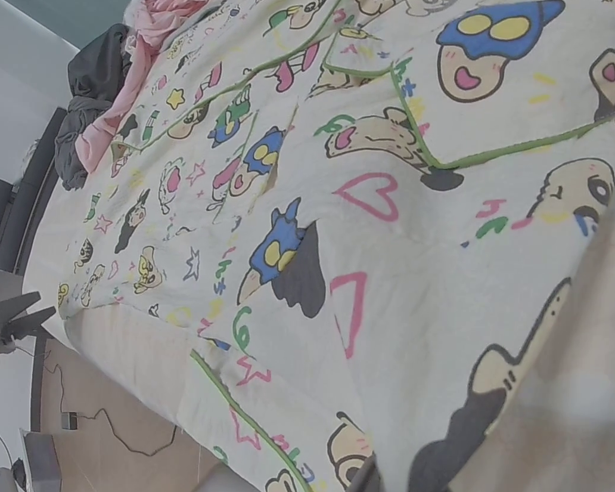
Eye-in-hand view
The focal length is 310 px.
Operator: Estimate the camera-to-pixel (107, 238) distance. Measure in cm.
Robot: Looks like 34.0 cm.
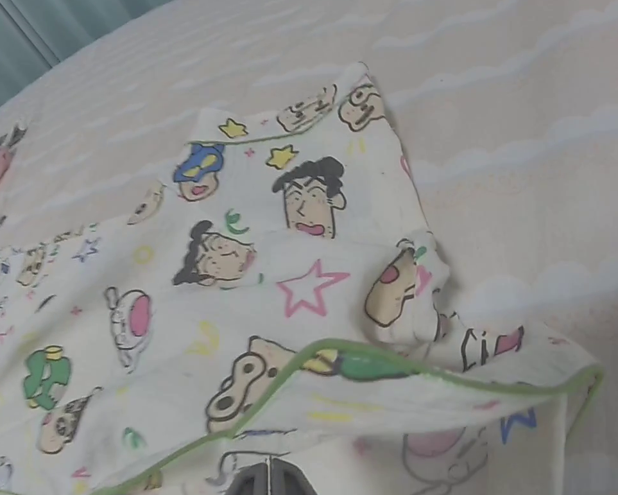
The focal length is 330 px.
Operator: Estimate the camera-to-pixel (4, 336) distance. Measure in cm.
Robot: Looks like 20.4 cm.
